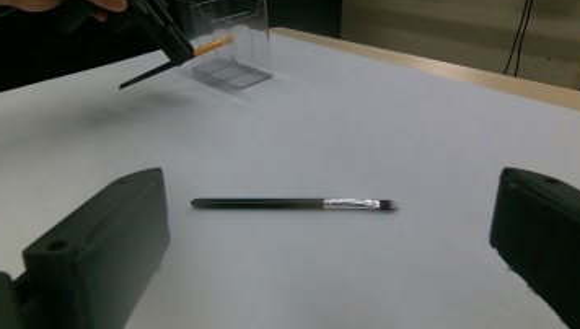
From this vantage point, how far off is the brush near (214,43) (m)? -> 0.438 metres
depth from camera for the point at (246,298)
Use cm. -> 20.5 centimetres
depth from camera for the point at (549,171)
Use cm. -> 27.1 centimetres
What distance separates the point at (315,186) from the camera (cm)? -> 28.2 centimetres
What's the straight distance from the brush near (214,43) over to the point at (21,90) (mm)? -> 317 millimetres
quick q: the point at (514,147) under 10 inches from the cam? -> no
